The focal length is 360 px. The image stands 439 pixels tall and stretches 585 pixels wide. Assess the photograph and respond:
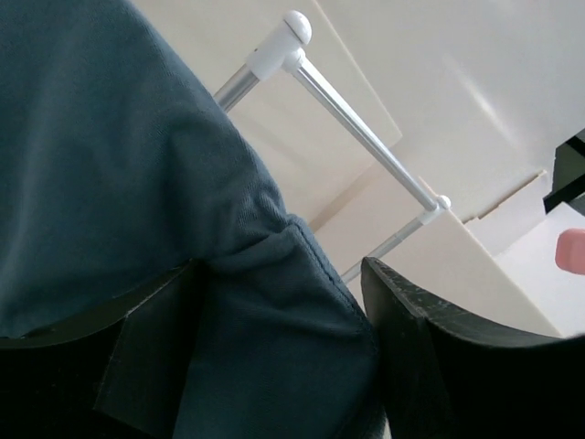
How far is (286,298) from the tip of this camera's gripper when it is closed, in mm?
31

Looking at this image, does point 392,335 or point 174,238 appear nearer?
point 392,335

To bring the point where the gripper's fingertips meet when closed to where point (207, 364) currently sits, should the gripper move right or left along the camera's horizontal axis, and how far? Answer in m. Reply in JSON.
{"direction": "left", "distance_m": 0.025}

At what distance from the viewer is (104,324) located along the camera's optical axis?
0.261 feet

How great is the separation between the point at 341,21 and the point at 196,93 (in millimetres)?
588

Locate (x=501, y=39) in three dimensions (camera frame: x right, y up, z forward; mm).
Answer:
(469, 420, 804)

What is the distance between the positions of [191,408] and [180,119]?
0.322ft

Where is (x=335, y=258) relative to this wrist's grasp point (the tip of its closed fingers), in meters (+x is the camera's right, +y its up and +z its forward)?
(0.113, -0.074, 0.812)

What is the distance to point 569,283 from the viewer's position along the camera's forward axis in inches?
62.87

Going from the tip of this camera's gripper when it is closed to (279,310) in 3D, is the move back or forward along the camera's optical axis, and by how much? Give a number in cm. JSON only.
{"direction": "back", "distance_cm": 2.9}

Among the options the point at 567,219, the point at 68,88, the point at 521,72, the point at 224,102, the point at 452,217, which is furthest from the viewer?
the point at 567,219

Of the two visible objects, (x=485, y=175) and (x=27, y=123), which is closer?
(x=27, y=123)

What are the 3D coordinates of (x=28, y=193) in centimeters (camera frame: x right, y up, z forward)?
(-9.4, 1.1, 12.5)

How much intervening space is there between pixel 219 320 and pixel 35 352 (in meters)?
0.08

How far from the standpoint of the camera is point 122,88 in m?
0.12

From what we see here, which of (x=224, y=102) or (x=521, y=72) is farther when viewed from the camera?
(x=521, y=72)

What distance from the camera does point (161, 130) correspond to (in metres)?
0.12

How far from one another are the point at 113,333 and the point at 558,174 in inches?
151.44

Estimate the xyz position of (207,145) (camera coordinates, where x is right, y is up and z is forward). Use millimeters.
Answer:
(-30, 27, 120)

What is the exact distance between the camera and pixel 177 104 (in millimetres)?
119

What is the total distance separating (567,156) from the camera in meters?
3.10

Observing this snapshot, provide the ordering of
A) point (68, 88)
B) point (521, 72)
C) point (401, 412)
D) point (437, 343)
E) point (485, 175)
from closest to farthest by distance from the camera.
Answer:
point (437, 343)
point (401, 412)
point (68, 88)
point (521, 72)
point (485, 175)

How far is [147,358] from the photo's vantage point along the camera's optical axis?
85 mm

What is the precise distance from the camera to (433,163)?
3.445 feet

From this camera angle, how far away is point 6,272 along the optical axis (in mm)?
129

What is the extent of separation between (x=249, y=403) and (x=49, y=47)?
0.14m

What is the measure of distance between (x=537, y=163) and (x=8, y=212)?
1.60 metres
